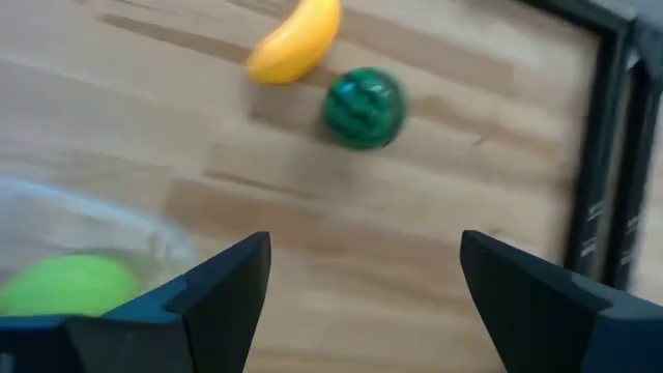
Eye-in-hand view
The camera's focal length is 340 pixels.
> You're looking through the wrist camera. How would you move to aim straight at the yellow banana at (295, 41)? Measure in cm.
left: 4.0 centimeters, up: 7.0 centimeters
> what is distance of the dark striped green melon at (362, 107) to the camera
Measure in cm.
24.3 centimeters
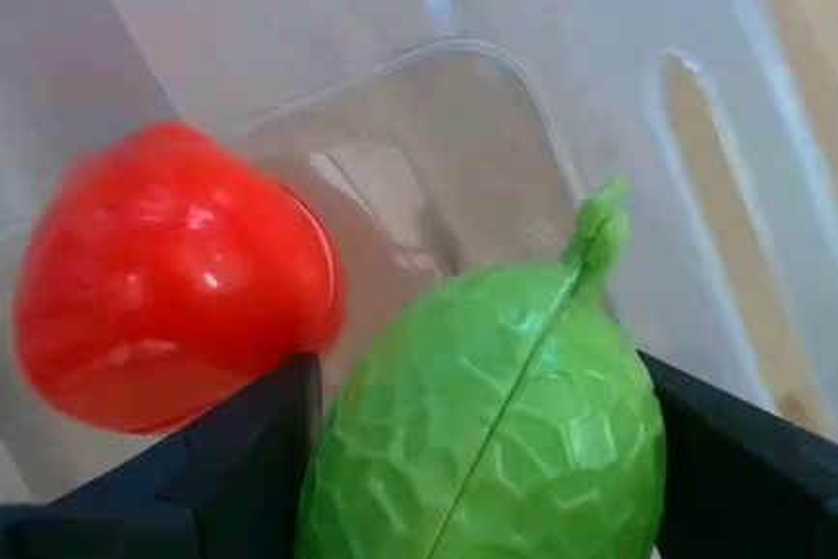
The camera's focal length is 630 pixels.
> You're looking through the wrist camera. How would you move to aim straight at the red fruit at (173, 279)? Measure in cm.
left: 5.1 centimeters, up: 1.7 centimeters
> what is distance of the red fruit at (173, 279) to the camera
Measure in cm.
10.8 centimeters
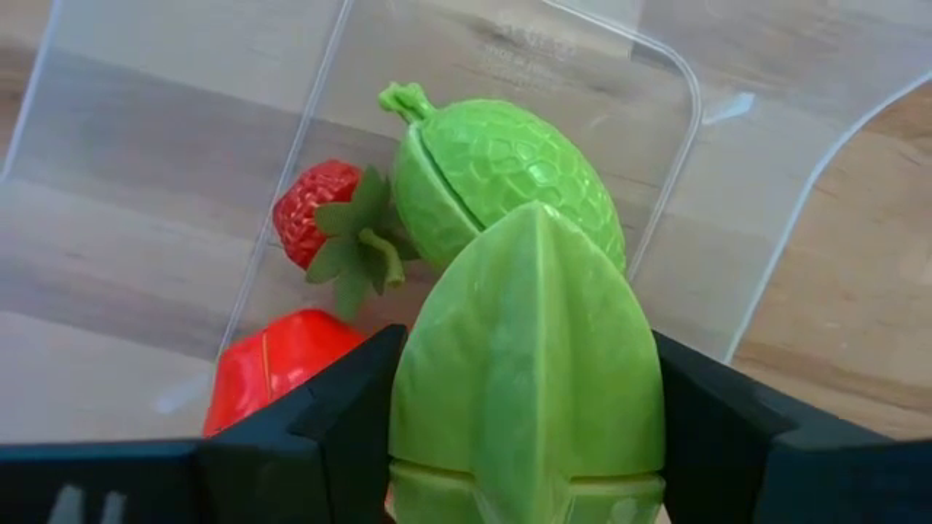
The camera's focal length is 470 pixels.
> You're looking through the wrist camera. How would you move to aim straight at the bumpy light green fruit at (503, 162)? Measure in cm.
left: 0.3 centimeters, up: 4.0 centimeters
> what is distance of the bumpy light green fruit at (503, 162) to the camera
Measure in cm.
10.8 centimeters
